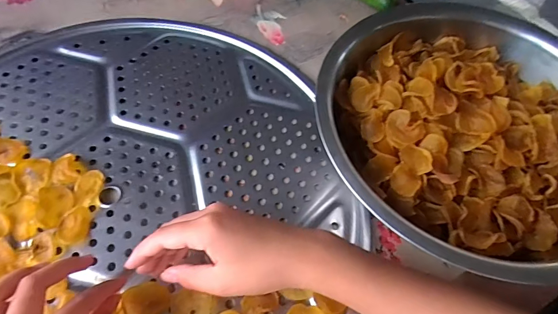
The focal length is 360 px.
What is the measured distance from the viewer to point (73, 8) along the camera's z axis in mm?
521

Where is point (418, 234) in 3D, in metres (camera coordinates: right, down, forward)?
(0.107, 0.059, 0.273)

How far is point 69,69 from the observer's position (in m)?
0.446

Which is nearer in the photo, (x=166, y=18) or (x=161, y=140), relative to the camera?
(x=161, y=140)

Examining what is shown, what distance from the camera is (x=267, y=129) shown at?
1.384 feet

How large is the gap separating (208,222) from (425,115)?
0.222 metres

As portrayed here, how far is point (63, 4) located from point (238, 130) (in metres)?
0.344

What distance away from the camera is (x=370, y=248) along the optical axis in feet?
1.173

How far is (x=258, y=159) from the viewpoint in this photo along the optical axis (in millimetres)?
401

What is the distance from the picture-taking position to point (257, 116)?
0.430m

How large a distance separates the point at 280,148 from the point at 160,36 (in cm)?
24.0

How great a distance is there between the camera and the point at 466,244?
0.298 m

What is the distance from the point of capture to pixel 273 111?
1.426ft

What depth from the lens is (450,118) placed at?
342 millimetres

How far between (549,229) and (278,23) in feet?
1.335

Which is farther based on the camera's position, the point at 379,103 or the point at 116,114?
the point at 116,114

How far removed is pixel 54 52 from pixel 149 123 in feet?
0.559

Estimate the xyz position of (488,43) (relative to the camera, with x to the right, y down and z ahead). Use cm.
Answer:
(25.8, -14.0, 42.9)

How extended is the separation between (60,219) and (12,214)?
48mm

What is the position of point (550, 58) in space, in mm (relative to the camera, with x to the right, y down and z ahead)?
(310, -112, 396)

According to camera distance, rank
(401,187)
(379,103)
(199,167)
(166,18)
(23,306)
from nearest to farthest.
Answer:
1. (23,306)
2. (401,187)
3. (379,103)
4. (199,167)
5. (166,18)

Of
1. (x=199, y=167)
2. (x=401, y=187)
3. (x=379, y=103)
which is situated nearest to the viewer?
(x=401, y=187)

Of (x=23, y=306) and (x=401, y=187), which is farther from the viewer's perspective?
(x=401, y=187)
